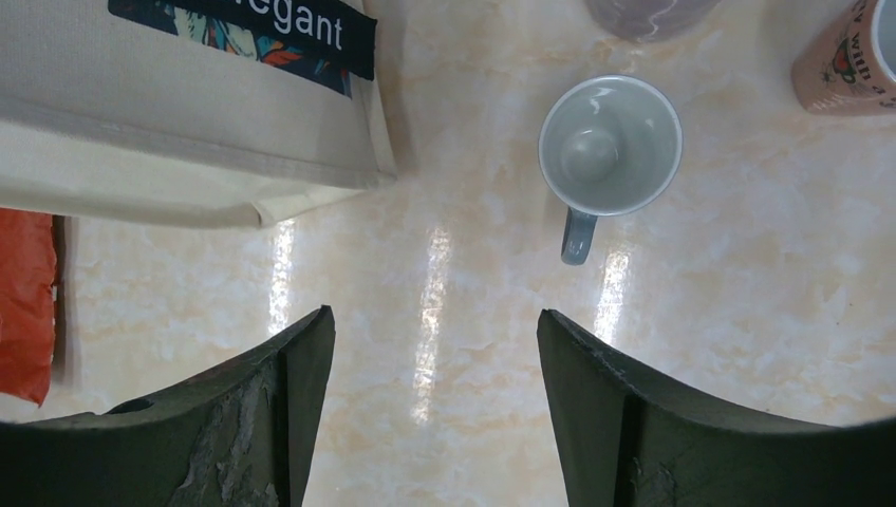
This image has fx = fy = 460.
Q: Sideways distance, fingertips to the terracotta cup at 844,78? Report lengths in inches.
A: right 7.9 inches
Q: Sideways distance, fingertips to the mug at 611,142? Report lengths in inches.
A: right 4.4 inches
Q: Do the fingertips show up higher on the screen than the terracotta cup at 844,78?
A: no
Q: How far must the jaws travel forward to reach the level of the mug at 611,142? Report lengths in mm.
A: 172 millimeters
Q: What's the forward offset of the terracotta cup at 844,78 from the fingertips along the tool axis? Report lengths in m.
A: 0.129 meters
